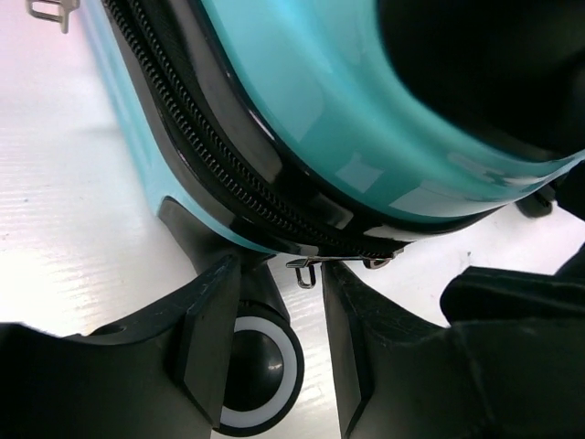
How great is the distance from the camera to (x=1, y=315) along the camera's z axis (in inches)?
6.39

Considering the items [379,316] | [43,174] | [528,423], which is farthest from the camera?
[43,174]

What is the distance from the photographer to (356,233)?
0.129 metres

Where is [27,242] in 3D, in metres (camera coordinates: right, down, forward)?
(-0.134, 0.009, 0.177)

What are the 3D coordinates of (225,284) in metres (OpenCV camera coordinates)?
(-0.023, 0.020, 0.118)

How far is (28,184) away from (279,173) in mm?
151

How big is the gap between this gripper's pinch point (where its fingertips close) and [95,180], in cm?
12.5

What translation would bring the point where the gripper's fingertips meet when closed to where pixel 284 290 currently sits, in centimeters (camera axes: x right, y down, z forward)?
(-0.1, 2.7, 8.4)

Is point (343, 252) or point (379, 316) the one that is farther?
point (343, 252)

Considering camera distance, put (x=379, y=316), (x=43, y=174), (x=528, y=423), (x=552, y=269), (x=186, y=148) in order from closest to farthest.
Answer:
(x=528, y=423) < (x=379, y=316) < (x=186, y=148) < (x=43, y=174) < (x=552, y=269)

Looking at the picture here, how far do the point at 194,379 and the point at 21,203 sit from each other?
0.159 metres

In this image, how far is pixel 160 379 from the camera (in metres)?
0.063

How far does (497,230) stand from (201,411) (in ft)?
1.171

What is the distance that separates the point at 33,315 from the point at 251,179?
0.441ft

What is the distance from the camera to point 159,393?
0.064 m

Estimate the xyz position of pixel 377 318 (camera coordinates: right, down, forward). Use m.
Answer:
(0.019, 0.021, 0.082)

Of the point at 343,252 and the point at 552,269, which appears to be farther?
the point at 552,269

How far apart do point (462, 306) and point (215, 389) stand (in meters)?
0.075

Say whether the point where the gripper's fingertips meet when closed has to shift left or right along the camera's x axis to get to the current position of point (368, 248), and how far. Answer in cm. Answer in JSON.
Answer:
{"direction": "right", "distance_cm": 3.4}

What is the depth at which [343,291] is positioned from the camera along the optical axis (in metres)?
0.101

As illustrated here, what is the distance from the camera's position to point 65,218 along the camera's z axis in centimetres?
18.9

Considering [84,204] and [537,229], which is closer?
[84,204]

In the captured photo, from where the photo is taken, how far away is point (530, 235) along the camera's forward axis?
388 millimetres

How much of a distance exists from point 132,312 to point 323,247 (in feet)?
0.384

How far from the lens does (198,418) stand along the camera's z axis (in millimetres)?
87

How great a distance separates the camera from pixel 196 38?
0.102 m

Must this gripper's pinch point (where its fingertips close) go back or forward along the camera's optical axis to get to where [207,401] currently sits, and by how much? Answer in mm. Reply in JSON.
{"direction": "back", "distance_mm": 56}
